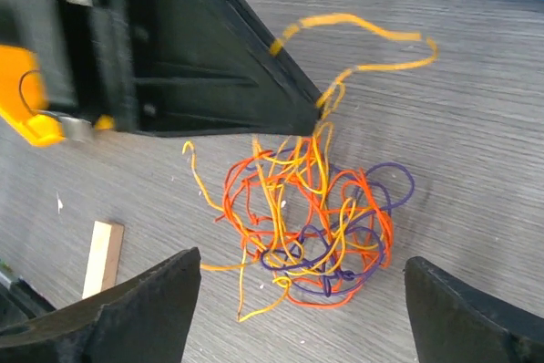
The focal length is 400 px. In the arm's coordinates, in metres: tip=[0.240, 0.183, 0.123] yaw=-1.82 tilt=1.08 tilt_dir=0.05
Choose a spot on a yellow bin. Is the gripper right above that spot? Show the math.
Yellow bin: pixel (6, 63)
Going straight down, the gripper lands at: (388, 263)
Offset right in the picture ≈ -0.342 m
Offset up in the picture ≈ 0.185 m
Picture right, in the arm's axes = (cos(yaw), sin(yaw)) = (cos(-1.82), sin(-1.82)) = (-0.247, -0.969)
Picture up, in the arm's axes = (-sin(yaw), cos(yaw)) = (0.969, -0.247)
Move = offset right × picture right + offset up × picture up = -0.342 × (-0.247, -0.969) + 0.185 × (0.969, -0.247) = (0.264, 0.286) m
Target = tip + move = (0.240, 0.183) + (0.264, 0.286) = (0.504, 0.469) m
Distance to move = √(0.264² + 0.286²) = 0.389 m
Lined up (within 0.02 m)? 0.389 ≥ 0.02, so no
